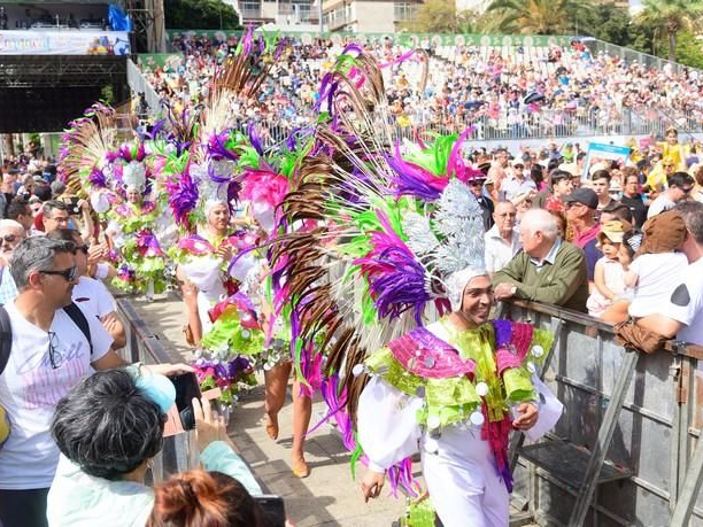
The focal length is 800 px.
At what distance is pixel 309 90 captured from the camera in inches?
982

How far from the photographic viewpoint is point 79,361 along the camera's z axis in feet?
10.6

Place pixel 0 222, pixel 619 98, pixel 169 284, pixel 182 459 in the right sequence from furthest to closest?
pixel 619 98, pixel 169 284, pixel 0 222, pixel 182 459

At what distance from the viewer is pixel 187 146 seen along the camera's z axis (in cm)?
959

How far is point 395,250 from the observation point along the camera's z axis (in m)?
3.49

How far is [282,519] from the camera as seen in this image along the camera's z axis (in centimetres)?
198

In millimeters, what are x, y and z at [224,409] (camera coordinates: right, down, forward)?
(-955, 1097, 6031)

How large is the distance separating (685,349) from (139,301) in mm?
9194

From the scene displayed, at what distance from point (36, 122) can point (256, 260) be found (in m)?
32.8

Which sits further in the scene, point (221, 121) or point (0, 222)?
point (221, 121)

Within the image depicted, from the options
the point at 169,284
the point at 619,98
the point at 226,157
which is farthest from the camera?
the point at 619,98

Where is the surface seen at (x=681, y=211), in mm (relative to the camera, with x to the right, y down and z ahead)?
(1720, -269, 4187)

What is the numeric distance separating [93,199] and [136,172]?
3.86ft

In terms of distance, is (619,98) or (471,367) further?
(619,98)

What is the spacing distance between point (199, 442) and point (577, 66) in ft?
114

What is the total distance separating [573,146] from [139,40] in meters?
22.4

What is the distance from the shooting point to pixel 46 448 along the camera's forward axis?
3.10 m

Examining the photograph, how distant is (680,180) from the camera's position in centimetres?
770

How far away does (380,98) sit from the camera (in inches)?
166

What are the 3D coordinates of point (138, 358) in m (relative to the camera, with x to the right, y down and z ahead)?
(-1.21, 0.54, 4.56)

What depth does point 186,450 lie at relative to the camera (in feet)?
9.44

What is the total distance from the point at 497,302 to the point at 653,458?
134 centimetres

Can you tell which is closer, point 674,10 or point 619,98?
point 619,98
